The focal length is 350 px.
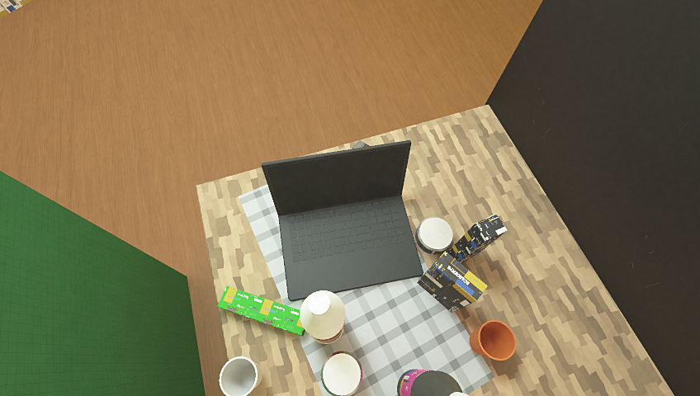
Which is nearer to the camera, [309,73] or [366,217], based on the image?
[366,217]

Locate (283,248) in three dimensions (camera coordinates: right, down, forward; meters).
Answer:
(-0.153, 0.117, 0.815)

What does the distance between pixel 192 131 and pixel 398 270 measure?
1.409 m

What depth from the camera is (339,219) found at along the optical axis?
0.848 meters

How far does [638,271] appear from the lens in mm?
713

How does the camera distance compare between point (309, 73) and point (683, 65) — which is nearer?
point (683, 65)

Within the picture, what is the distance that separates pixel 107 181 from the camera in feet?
5.381

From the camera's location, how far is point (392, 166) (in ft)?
2.553

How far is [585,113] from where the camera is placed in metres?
0.724

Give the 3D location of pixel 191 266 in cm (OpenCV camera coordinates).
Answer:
(-66.6, 28.5, 148.2)

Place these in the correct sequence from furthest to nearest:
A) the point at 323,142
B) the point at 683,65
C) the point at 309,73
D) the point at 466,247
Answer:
the point at 309,73 → the point at 323,142 → the point at 466,247 → the point at 683,65

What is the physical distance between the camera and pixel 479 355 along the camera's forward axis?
2.425ft

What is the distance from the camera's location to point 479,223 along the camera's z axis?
665 mm

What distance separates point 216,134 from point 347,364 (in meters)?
1.452

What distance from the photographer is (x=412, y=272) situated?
0.798 m

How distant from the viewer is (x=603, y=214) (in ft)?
2.471

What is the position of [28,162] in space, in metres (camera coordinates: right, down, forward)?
(-1.521, -0.170, 1.673)

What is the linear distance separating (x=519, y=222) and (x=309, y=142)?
113.2 cm

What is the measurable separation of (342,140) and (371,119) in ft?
0.658

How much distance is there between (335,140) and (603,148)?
1221 millimetres

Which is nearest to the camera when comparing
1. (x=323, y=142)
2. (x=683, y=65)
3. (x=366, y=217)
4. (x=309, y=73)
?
(x=683, y=65)

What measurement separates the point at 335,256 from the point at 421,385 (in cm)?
34.2

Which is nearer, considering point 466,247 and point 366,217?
point 466,247
